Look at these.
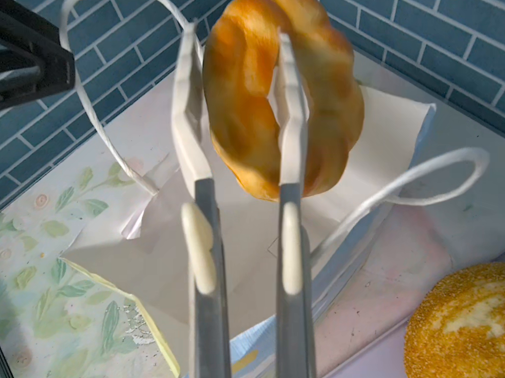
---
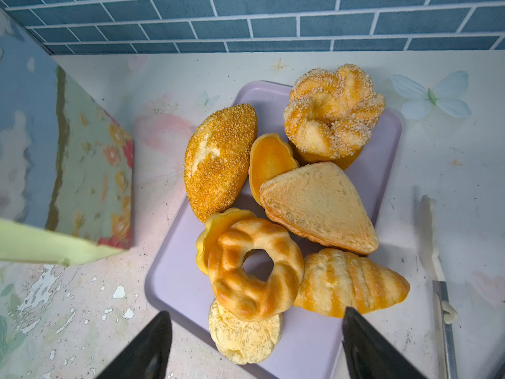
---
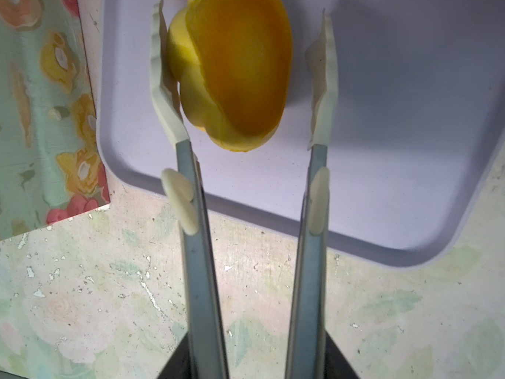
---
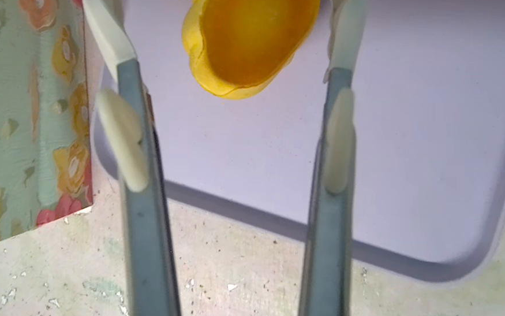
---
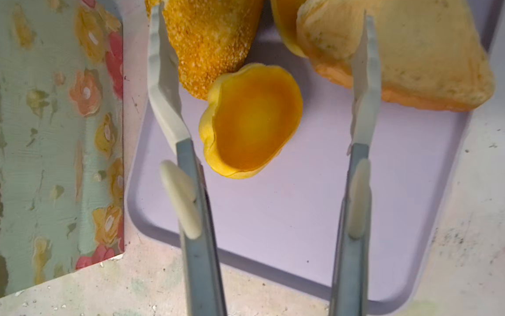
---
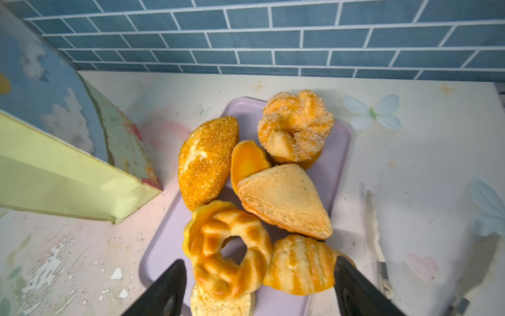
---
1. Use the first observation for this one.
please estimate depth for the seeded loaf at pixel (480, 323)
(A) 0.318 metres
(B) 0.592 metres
A
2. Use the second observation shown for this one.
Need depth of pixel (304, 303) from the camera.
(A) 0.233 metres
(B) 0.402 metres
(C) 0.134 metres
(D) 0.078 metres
A
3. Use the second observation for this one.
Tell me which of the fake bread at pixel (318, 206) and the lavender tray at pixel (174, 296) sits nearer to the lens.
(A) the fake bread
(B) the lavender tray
A
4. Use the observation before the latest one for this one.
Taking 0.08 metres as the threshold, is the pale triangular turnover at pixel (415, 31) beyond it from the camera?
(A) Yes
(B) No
A
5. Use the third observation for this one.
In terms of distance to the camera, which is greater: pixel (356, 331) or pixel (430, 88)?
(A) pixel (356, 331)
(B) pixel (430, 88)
A
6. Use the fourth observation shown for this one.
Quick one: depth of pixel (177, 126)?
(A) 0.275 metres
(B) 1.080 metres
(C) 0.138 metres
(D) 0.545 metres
A
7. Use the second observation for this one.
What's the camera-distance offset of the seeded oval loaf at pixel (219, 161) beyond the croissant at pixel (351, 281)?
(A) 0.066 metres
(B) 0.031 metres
A
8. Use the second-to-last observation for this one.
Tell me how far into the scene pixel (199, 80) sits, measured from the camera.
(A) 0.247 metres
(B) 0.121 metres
A
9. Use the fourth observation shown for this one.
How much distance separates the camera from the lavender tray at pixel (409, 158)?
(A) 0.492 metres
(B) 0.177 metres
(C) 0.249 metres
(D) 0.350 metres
C
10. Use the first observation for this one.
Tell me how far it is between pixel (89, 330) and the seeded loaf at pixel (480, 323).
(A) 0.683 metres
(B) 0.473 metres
B
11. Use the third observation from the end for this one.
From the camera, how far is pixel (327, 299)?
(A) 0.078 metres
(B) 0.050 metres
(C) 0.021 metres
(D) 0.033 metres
A
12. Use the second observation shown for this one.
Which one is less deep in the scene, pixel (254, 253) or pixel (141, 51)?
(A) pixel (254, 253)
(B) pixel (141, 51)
A
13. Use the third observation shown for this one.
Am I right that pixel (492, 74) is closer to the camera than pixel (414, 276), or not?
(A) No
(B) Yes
B
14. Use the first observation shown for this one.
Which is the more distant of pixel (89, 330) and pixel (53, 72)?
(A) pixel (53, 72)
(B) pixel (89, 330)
B
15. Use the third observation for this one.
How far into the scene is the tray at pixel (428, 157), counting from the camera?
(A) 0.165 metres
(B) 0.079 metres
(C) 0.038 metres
A
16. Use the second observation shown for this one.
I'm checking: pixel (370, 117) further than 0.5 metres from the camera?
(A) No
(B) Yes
A
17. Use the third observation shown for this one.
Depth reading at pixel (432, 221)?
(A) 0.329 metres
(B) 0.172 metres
B
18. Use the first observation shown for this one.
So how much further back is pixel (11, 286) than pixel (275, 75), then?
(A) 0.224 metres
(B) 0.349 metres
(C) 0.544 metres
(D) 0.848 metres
B
